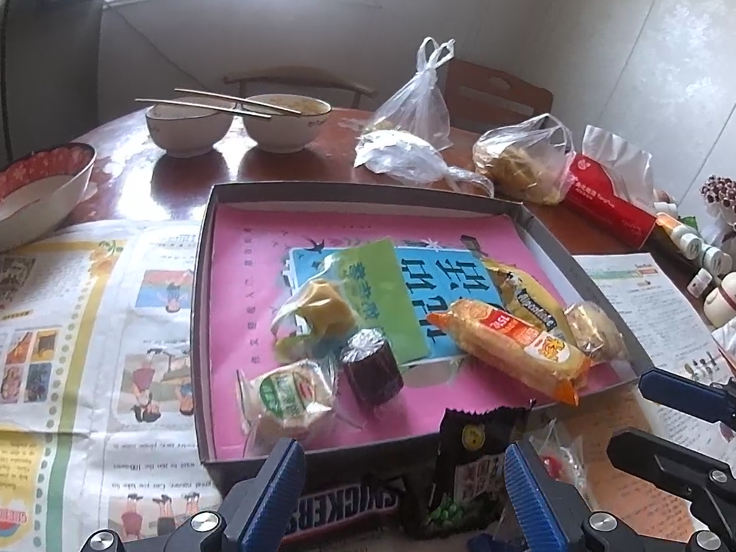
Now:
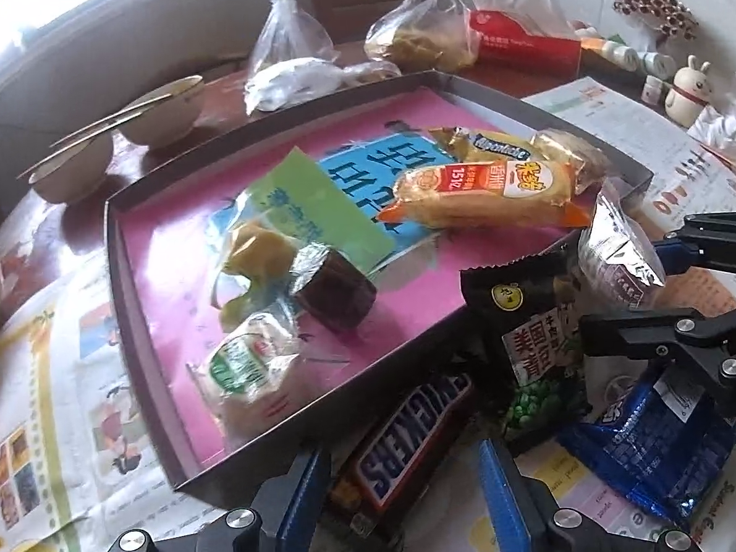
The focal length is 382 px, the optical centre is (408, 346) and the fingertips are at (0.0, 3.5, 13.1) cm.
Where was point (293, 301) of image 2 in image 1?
[339, 365]
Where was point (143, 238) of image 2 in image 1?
[230, 237]
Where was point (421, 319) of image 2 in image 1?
[424, 421]
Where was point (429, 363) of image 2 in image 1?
[402, 461]
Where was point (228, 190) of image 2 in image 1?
[314, 232]
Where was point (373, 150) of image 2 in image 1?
[443, 257]
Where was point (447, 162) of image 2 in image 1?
[497, 300]
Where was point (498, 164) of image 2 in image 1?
[534, 328]
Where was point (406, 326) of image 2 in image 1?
[411, 421]
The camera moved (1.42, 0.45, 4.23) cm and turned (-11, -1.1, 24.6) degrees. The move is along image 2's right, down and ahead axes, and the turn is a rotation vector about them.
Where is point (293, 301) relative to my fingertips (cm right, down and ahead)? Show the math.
Same point in image 1: (339, 365)
Lens distortion: small
With the camera's turn undone = (339, 365) rotated by (11, 1.1, -24.6) degrees = (345, 319)
Shift in x = 345 − 293 = 52 px
Pixels from centre = 345 − 408 = -63 px
Depth = (focal length × move right − pixels from centre × move ahead) / shift = (382 × 1.42 − (-63) × 4.23) / 52 = (542.44 − (-266.49)) / 52 = 808.93 / 52 = 15.6 cm
Right of the camera ≈ -4.8 cm
Down from the camera ≈ -1.9 cm
From the fingertips = (right, down, depth) − fingertips = (-4.8, -1.9, 15.6) − (0.0, 3.5, 13.1) = (-4.8, -5.4, 2.5) cm
Would the fingertips close on that exact spot? no
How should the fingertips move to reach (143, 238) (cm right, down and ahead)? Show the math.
Same point in image 1: (230, 237)
Lens distortion: too large to triangulate
Depth ≈ 19.8 cm
Right of the camera ≈ -17.3 cm
Down from the camera ≈ -7.0 cm
From the fingertips = (right, down, depth) − fingertips = (-17.3, -7.0, 19.8) − (0.0, 3.5, 13.1) = (-17.3, -10.5, 6.7) cm
Would the fingertips close on that exact spot? no
